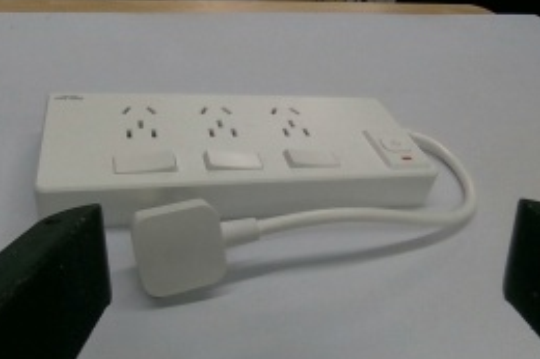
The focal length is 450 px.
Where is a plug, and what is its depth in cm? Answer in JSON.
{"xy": [177, 247], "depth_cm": 18.3}
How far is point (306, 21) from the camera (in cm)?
48.3
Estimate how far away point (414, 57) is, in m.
0.456
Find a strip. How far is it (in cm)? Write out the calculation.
Location: (235, 148)
Edge pixels: (40, 159), (424, 159)
Size in pixels = 424 - 40 = 384 px
Actual size ≈ 20.6 cm
Distance from the camera = focal length · actual size / size in pixels = 450 · 20.6 / 384 = 24.1 cm
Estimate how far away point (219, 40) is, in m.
0.409
